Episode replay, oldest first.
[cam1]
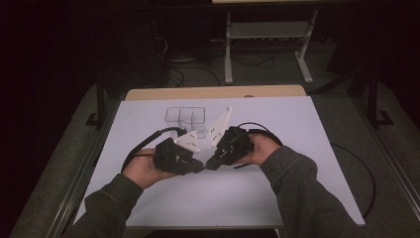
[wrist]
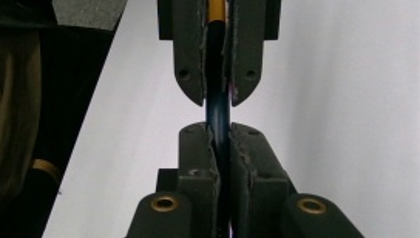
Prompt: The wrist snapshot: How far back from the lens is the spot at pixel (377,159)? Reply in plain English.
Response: The distance between the camera and the spot at pixel (377,159) comes out to 24.6 centimetres.

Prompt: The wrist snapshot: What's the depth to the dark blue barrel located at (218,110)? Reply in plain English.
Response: From the lens, the dark blue barrel located at (218,110) is about 9.8 centimetres away.

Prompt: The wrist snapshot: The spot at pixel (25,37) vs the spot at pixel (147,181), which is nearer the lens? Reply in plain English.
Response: Of the two, the spot at pixel (25,37) and the spot at pixel (147,181), the one nearest the camera is the spot at pixel (147,181).

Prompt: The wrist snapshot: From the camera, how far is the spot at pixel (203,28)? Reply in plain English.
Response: The spot at pixel (203,28) is at a depth of 8.4 centimetres.

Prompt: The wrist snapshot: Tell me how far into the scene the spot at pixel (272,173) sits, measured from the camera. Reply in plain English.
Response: The spot at pixel (272,173) sits 8.0 centimetres from the camera.

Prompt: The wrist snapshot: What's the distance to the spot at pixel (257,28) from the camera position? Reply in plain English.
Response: The distance between the lens and the spot at pixel (257,28) is 7.9 centimetres.

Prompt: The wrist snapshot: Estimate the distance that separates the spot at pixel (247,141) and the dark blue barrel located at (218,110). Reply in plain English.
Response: The real-world distance between the spot at pixel (247,141) and the dark blue barrel located at (218,110) is approximately 1.2 centimetres.

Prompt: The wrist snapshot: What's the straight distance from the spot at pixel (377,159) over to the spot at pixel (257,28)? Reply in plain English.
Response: The 3D distance between the spot at pixel (377,159) and the spot at pixel (257,28) comes to 20.4 centimetres.

